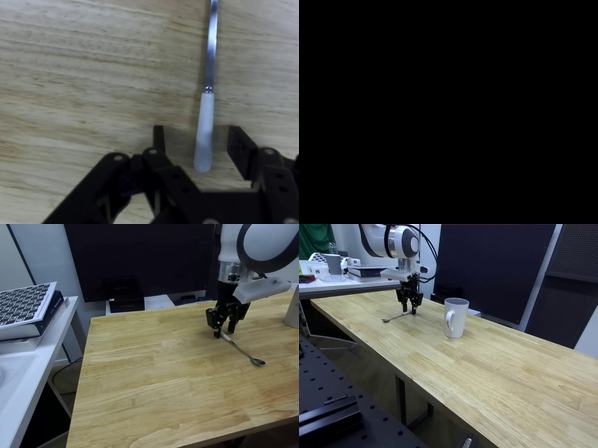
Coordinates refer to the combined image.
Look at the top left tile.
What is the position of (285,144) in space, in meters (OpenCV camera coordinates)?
(0.102, 0.024, 0.169)

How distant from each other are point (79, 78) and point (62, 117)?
0.03 meters

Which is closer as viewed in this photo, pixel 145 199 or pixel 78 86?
pixel 78 86

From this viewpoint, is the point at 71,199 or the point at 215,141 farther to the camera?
the point at 215,141

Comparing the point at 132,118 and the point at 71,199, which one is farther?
the point at 132,118

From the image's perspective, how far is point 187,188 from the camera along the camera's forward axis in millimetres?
88

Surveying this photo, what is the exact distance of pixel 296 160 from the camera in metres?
0.12

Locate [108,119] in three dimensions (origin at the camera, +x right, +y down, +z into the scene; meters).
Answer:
(-0.031, 0.005, 0.170)

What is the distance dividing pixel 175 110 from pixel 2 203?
167mm

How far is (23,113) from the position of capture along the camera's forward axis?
0.567 ft

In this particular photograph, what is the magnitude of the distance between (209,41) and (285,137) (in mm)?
92

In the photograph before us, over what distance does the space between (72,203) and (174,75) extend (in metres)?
0.10

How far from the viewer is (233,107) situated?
163 mm

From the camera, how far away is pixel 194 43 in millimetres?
152

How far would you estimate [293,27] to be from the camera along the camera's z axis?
14.5cm

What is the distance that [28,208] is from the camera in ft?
0.65

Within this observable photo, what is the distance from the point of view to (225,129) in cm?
16.8
